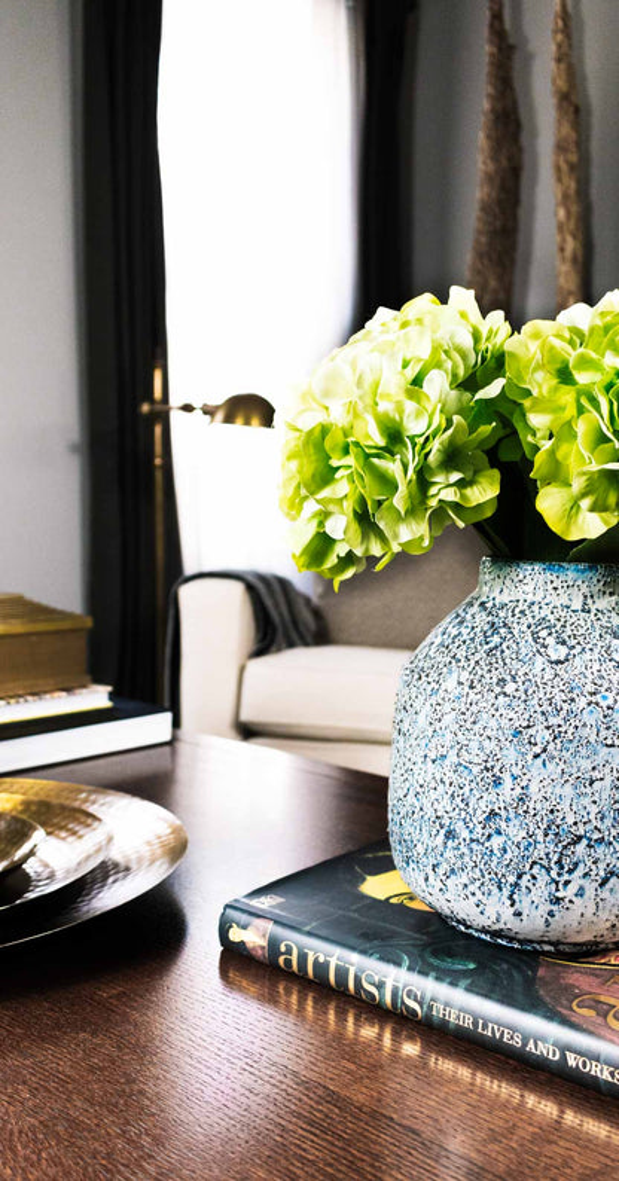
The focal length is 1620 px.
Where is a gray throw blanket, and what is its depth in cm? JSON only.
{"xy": [268, 615], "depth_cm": 424.2}
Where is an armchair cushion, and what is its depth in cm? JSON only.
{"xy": [323, 692], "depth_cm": 396.1}
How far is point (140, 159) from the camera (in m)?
5.066
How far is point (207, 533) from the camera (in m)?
5.289
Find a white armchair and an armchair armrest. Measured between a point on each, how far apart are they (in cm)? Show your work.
White armchair: at (325, 674), depth ≈ 398.1 cm
Armchair armrest: at (213, 653), depth ≈ 421.3 cm
Offset across the image ≈ 29.0 cm
Depth offset = 421.3 − 398.1 = 23.2 cm
Straight-line distance = √(offset across the image² + depth offset²) = √(29.0² + 23.2²) = 37.1 cm
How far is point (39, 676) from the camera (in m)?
2.772
